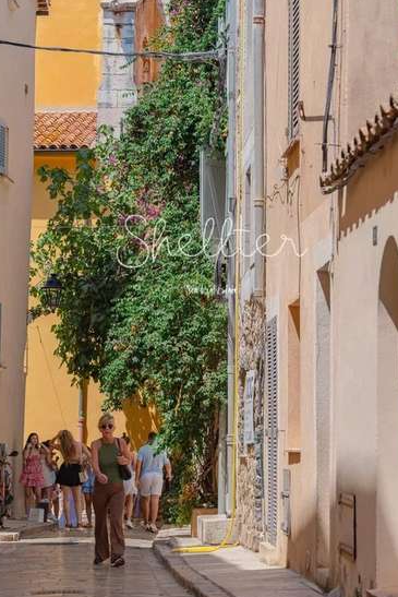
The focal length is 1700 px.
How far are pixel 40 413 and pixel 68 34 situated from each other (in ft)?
38.9

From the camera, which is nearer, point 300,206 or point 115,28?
point 300,206

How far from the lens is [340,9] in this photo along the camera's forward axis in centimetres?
1453

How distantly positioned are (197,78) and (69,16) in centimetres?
1876

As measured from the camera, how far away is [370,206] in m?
12.7

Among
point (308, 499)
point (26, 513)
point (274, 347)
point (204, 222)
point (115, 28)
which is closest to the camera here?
point (308, 499)

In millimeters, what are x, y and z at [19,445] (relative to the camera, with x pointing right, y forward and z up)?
(-3738, 35464, -3057)

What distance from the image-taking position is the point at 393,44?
1420cm

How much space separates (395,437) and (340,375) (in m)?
1.96

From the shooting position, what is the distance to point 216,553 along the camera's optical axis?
71.3 ft

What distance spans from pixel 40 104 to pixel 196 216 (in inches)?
682

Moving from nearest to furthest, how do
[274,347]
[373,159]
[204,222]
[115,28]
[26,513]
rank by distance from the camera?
[373,159], [274,347], [204,222], [26,513], [115,28]

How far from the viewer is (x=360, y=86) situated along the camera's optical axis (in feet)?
46.5

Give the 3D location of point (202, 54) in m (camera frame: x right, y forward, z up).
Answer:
(0.05, 28.51, 4.11)

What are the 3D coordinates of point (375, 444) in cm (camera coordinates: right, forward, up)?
(128, 1235, -106)

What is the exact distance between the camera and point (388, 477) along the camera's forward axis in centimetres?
1220

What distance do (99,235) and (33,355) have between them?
11.5m

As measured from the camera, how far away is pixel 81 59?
162 feet

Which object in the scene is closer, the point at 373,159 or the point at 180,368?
the point at 373,159

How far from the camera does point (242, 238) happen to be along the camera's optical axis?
2429cm

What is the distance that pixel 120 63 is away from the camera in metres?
46.7

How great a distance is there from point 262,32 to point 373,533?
10777 mm

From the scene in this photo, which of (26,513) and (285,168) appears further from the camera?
(26,513)
